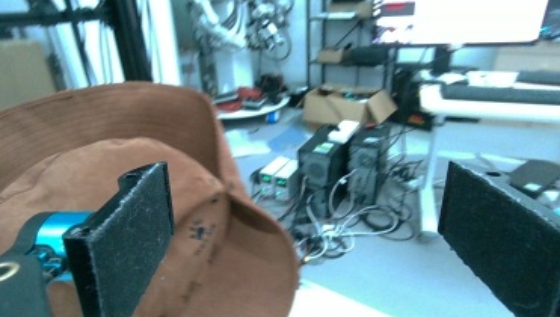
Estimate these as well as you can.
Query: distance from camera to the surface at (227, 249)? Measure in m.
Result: 0.343 m.
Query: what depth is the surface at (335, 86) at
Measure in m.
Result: 3.048 m.
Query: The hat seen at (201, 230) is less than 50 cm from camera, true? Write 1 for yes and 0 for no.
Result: 1
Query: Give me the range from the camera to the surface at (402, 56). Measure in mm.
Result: 2971 mm.
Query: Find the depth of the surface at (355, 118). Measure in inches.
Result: 99.7 in.
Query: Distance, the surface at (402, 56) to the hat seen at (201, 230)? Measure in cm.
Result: 307.6 cm.
